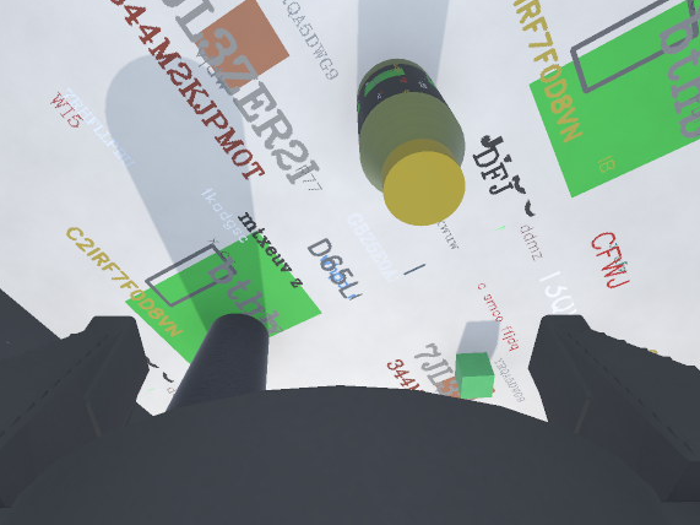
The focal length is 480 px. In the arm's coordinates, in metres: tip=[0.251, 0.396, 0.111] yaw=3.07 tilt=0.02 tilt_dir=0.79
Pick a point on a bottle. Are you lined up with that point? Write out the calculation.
Bottle: at (410, 142)
Where the gripper would land: (345, 99)
Error right in the picture ~ 0.024 m
Error up in the picture ~ 0.015 m (measured parallel to the ground, though from here the point appears below the landing spot)
Picture right, in the arm's axes = (cos(yaw), sin(yaw)) = (cos(3.07), sin(3.07)) = (-0.997, 0.072)
Picture up, in the arm's axes = (-sin(yaw), cos(yaw)) = (-0.072, -0.997)
Move = error right * picture right + error up * picture up = 0.024 * (-0.997, 0.072) + 0.015 * (-0.072, -0.997) = (-0.025, -0.013) m
Target = tip + move = (0.251, 0.396) + (-0.025, -0.013) = (0.226, 0.383) m
Distance to move = sqrt((-0.025)**2 + (-0.013)**2) = 0.028 m
Lined up (within 0.02 m)? 0.028 >= 0.02, so no
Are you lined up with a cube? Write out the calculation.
Cube: at (473, 375)
Where the gripper would land: (345, 99)
Error right in the picture ~ 0.101 m
Error up in the picture ~ -0.203 m
Picture right, in the arm's axes = (cos(yaw), sin(yaw)) = (cos(3.07), sin(3.07)) = (-0.997, 0.072)
Picture up, in the arm's axes = (-sin(yaw), cos(yaw)) = (-0.072, -0.997)
Move = error right * picture right + error up * picture up = 0.101 * (-0.997, 0.072) + (-0.203) * (-0.072, -0.997) = (-0.086, 0.210) m
Target = tip + move = (0.251, 0.396) + (-0.086, 0.210) = (0.165, 0.606) m
Distance to move = sqrt((-0.086)**2 + 0.210**2) = 0.227 m
Lined up (within 0.02 m)? 0.227 >= 0.02, so no
